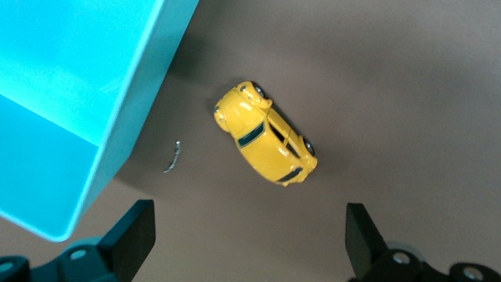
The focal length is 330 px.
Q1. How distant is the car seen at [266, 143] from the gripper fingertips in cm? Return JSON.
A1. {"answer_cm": 11.0}

